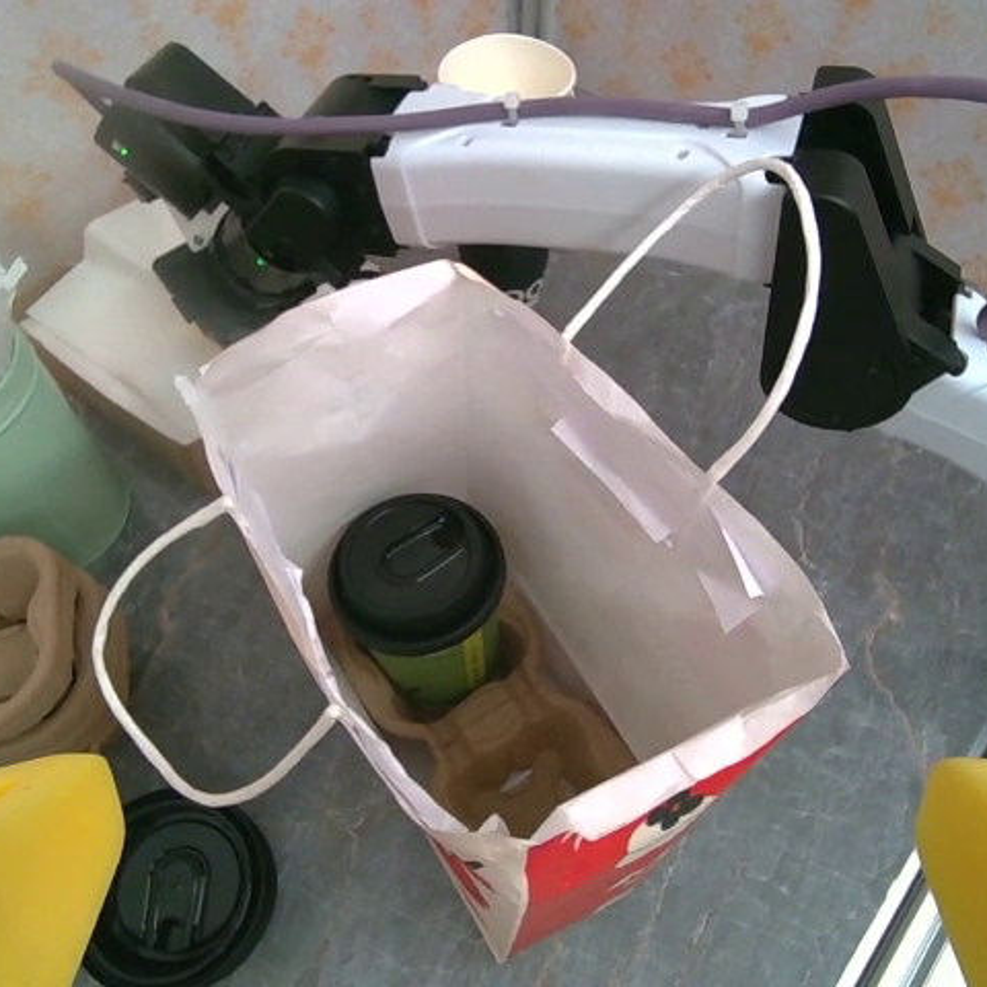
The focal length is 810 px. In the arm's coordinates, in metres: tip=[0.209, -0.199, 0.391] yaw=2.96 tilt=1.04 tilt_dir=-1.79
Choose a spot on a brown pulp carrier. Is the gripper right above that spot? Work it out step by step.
Brown pulp carrier: at (513, 745)
Where the gripper would land: (486, 979)
Error right in the image: about 0.013 m
Error up in the image: about 0.109 m
Image right, in the arm's axes = (cos(yaw), sin(yaw)) = (cos(2.96), sin(2.96)) = (-0.984, 0.181)
Image up, in the arm's axes = (-sin(yaw), cos(yaw)) = (-0.181, -0.984)
Move = error right * image right + error up * image up = 0.013 * (-0.984, 0.181) + 0.109 * (-0.181, -0.984) = (-0.033, -0.105) m
Goal = tip + move = (0.209, -0.199) + (-0.033, -0.105) = (0.176, -0.304) m
Distance to move = sqrt((-0.033)^2 + (-0.105)^2) = 0.110 m
Lined up (within 0.02 m)? 0.110 >= 0.02, so no
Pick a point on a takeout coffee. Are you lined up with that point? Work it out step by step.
Takeout coffee: at (418, 587)
Where the gripper would land: (486, 979)
Error right in the image: about -0.036 m
Error up in the image: about 0.155 m
Image right, in the arm's axes = (cos(yaw), sin(yaw)) = (cos(2.96), sin(2.96)) = (-0.984, 0.181)
Image up, in the arm's axes = (-sin(yaw), cos(yaw)) = (-0.181, -0.984)
Move = error right * image right + error up * image up = -0.036 * (-0.984, 0.181) + 0.155 * (-0.181, -0.984) = (0.007, -0.159) m
Goal = tip + move = (0.209, -0.199) + (0.007, -0.159) = (0.216, -0.358) m
Distance to move = sqrt(0.007^2 + (-0.159)^2) = 0.159 m
Lined up (within 0.02 m)? 0.159 >= 0.02, so no
